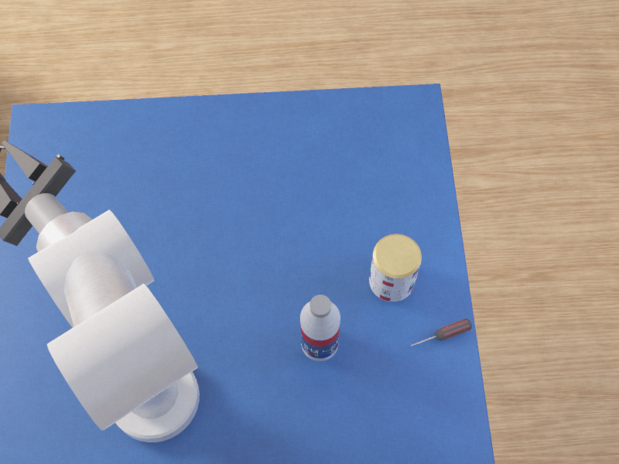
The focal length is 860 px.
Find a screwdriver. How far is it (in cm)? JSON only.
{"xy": [449, 331], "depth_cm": 135.4}
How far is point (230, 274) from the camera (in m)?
1.42
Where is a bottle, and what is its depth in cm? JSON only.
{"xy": [319, 328], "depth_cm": 123.0}
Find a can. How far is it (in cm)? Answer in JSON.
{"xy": [394, 267], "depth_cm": 130.1}
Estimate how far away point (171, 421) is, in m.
1.28
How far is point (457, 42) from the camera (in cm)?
270.7
